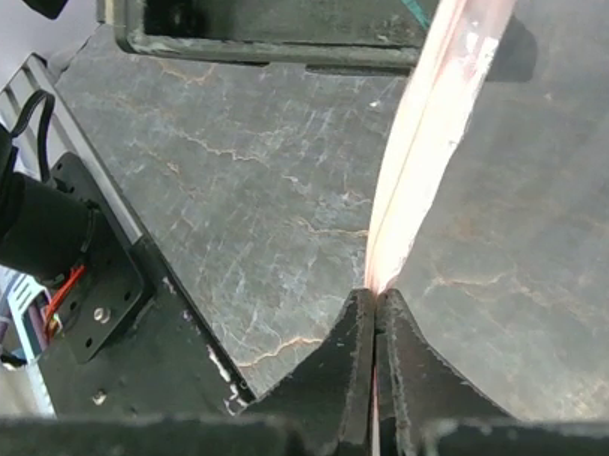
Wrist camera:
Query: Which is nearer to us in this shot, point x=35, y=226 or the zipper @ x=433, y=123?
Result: zipper @ x=433, y=123
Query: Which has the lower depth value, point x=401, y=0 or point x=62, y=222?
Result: point x=401, y=0
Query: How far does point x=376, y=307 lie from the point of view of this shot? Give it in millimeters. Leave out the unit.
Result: 131
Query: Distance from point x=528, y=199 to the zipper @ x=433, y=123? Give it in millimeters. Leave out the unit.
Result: 158
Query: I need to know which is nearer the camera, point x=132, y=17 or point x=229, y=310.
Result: point x=132, y=17
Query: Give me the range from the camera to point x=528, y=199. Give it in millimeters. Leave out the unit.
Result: 286
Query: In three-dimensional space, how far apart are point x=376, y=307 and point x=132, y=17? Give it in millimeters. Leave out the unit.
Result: 90
